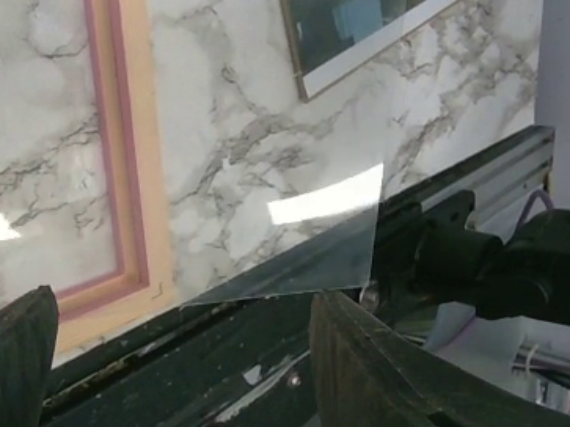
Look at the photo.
For this image, determine the depth of point [151, 262].
A: 121 cm B: 30 cm C: 61 cm D: 15 cm
B: 30 cm

Please compare point [123, 94] and point [201, 311] and say which is nearer to the camera.
A: point [201, 311] B: point [123, 94]
B: point [123, 94]

What depth does the camera see point [468, 338] at?
A: 33 cm B: 146 cm C: 16 cm D: 70 cm
D: 70 cm

depth of point [93, 286]
A: 30 cm B: 20 cm C: 45 cm
A: 30 cm

depth from camera for point [35, 386]
A: 107 cm B: 12 cm C: 52 cm D: 25 cm
B: 12 cm

